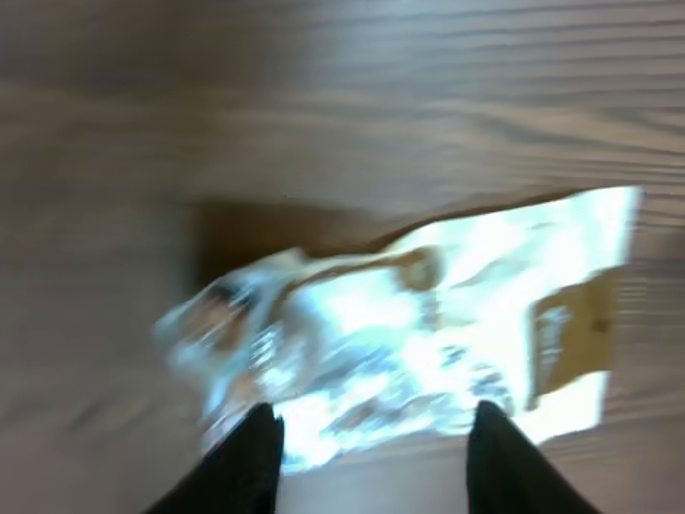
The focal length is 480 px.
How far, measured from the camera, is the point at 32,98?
18.7cm

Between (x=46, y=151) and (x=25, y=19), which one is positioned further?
(x=46, y=151)

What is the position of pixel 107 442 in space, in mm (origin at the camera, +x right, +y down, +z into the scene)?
(-130, 103, 269)

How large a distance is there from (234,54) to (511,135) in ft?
0.396

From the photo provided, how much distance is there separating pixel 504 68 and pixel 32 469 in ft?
1.054

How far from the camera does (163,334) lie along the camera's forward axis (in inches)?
9.41

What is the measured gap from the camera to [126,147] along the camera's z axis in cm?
19.8

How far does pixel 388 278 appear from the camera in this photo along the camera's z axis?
8.73 inches

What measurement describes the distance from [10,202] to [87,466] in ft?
0.521

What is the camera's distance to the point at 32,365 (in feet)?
0.792

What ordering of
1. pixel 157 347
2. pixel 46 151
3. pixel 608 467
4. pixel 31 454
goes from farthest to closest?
pixel 608 467 → pixel 31 454 → pixel 157 347 → pixel 46 151

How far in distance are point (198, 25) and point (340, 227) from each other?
0.099m

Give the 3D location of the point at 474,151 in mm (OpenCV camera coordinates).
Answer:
(59, -47, 209)

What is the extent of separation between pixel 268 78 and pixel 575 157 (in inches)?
5.56

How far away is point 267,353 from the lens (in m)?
0.214

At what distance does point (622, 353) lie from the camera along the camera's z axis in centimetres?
27.1

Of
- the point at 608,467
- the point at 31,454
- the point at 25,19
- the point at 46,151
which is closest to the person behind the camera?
the point at 25,19

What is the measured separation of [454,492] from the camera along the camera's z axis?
1.026 feet

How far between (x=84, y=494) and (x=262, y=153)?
0.768 feet

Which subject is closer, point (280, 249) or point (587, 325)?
point (280, 249)

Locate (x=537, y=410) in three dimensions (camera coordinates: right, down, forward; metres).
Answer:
(0.115, 0.090, 0.272)

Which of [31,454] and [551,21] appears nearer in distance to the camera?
[551,21]

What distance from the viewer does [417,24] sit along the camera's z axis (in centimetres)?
18.4
